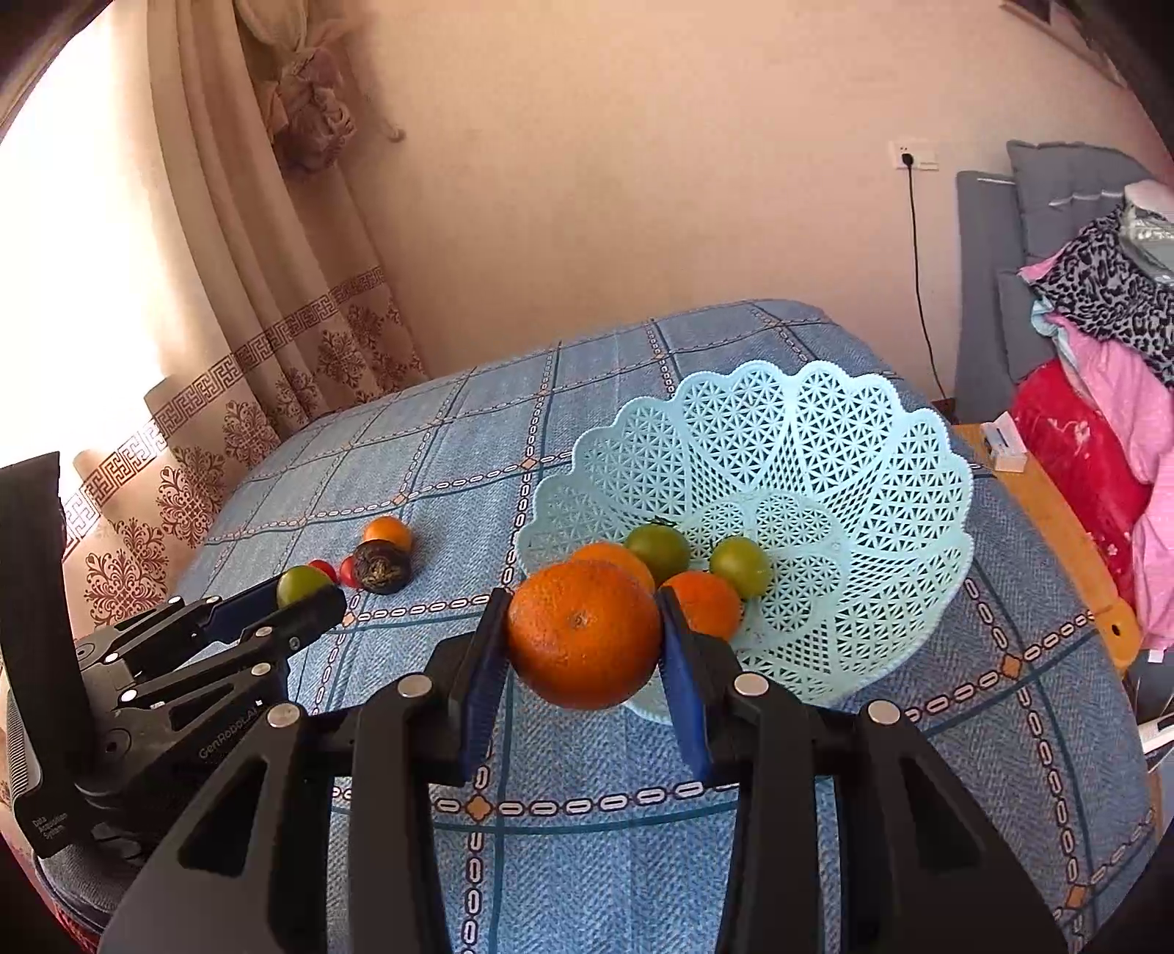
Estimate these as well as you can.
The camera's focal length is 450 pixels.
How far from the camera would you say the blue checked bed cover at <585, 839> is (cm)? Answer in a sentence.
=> The camera is separated from the blue checked bed cover at <585, 839> by 14.3 cm.
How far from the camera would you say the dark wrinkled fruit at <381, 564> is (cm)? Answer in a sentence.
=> The camera is separated from the dark wrinkled fruit at <381, 564> by 28.2 cm.
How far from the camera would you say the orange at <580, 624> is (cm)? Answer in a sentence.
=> The camera is separated from the orange at <580, 624> by 9.9 cm.
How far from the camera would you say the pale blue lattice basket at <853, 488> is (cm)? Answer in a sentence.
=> The camera is separated from the pale blue lattice basket at <853, 488> by 21.7 cm.
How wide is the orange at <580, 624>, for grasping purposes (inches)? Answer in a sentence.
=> To fit around the orange at <580, 624>, the fingers should spread 1.4 in.
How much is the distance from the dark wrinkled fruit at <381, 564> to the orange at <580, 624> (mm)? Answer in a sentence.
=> The segment joining the dark wrinkled fruit at <381, 564> and the orange at <580, 624> has a length of 229 mm.
